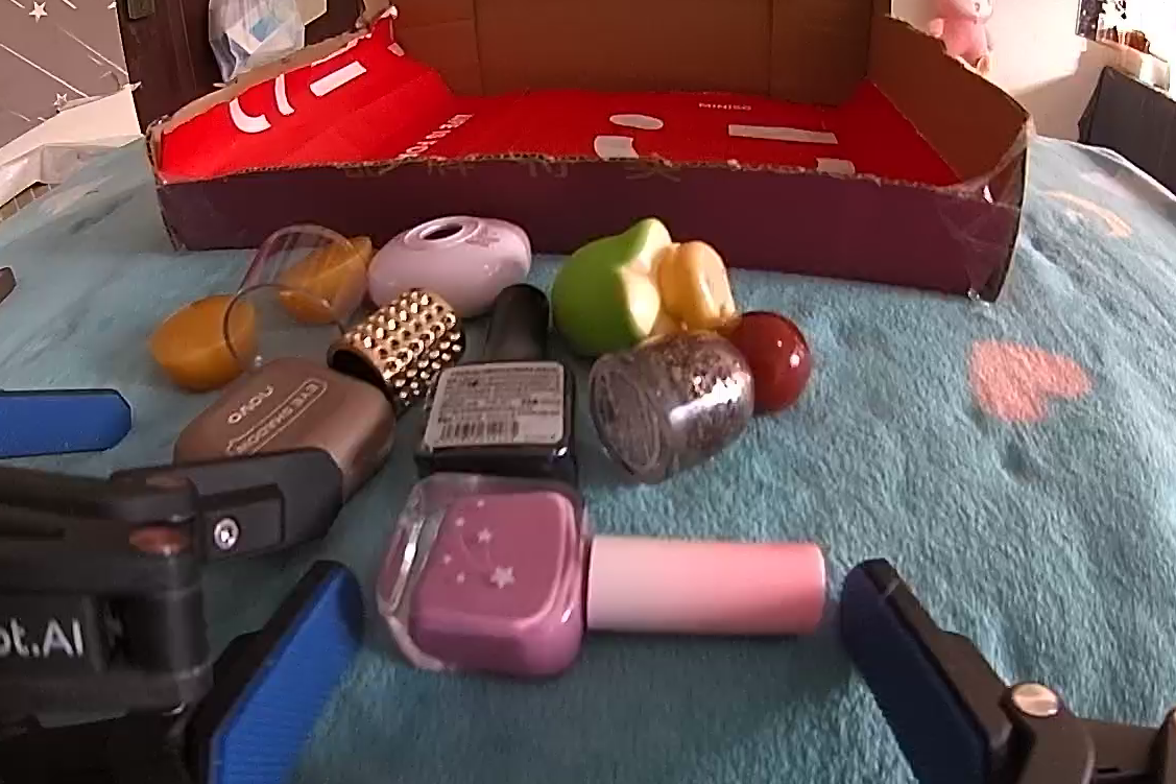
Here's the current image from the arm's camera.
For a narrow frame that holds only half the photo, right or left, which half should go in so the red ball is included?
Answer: right
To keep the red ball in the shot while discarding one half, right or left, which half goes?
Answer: left
